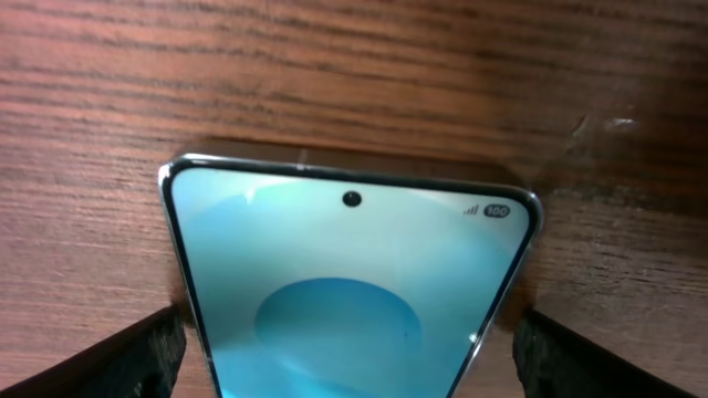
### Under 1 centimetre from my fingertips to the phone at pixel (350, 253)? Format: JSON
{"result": false}

